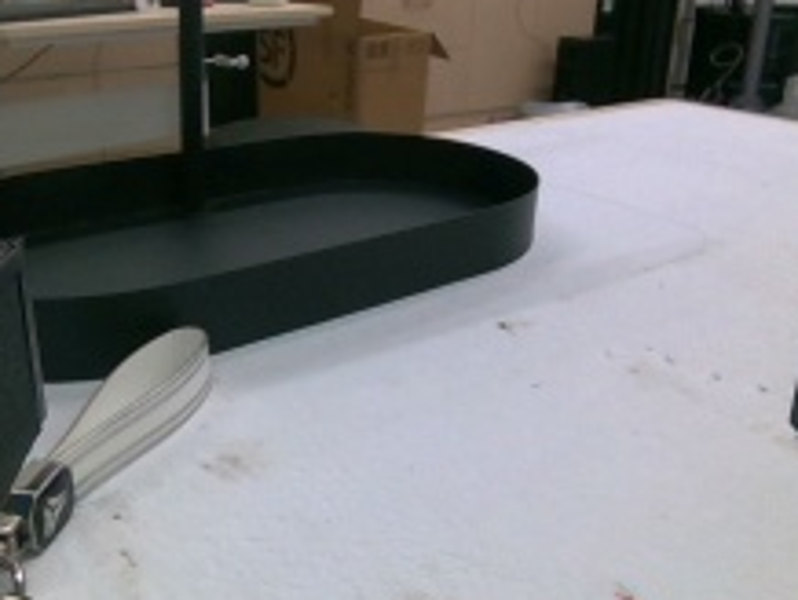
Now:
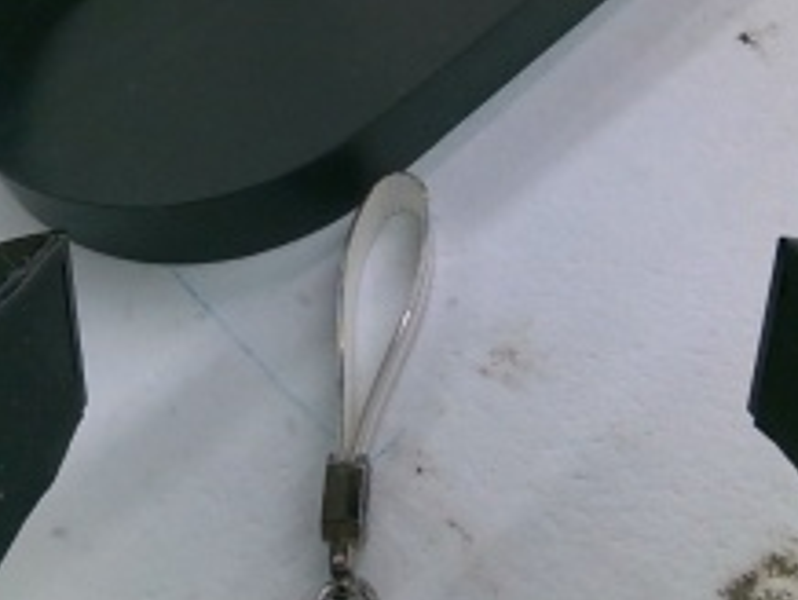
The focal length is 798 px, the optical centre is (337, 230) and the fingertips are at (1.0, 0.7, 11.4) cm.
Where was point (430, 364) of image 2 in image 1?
[165, 456]
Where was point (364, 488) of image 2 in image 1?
[57, 502]
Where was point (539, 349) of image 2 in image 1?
[260, 461]
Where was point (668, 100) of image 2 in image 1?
[430, 347]
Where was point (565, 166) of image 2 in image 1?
[335, 370]
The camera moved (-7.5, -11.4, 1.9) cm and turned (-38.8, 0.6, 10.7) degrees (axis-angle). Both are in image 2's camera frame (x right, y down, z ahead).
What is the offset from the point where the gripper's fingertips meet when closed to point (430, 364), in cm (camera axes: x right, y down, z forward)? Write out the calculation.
Match in image 1: (165, 456)
Lens distortion: small
With the camera's turn undone = (165, 456) rotated by (38.8, -0.6, -10.7) degrees = (144, -73)
Shift in y = -73 − 364 = -437 px
Pixels from centre = -73 − 230 = -303 px
Depth = (focal length × move down − pixels from centre × move ahead) / shift = (798 × (-11.4) − (-303) × 1.9) / (-437) = (-9097.2 − (-575.7)) / (-437) = -8521.5 / (-437) = 19.5 cm
Right of the camera = (x − centre x) × depth / focal length = (430 − 337) × 19.5 / 798 = 2.3 cm
Down from the camera = (y − centre y) × depth / focal length = (364 − 230) × 19.5 / 798 = 3.3 cm
Offset = (right, down, depth) − fingertips = (2.3, 3.3, 19.5) − (1.0, 0.7, 11.4) = (1.3, 2.6, 8.1) cm
Is that point where the fingertips would close? no
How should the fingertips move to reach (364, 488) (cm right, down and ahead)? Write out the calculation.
Match in image 1: (57, 502)
Lens distortion: small
With the camera's turn undone = (57, 502) rotated by (38.8, -0.6, -10.7) degrees = (54, -7)
Shift in y = -7 − 488 = -495 px
Pixels from centre = -7 − 230 = -237 px
Depth = (focal length × move down − pixels from centre × move ahead) / shift = (798 × (-11.4) − (-237) × 1.9) / (-495) = (-9097.2 − (-450.3)) / (-495) = -8646.9 / (-495) = 17.5 cm
Right of the camera = (x − centre x) × depth / focal length = (364 − 337) × 17.5 / 798 = 0.6 cm
Down from the camera = (y − centre y) × depth / focal length = (488 − 230) × 17.5 / 798 = 5.7 cm
Offset = (right, down, depth) − fingertips = (0.6, 5.7, 17.5) − (1.0, 0.7, 11.4) = (-0.4, 5.0, 6.1) cm
Is that point where the fingertips would close? no
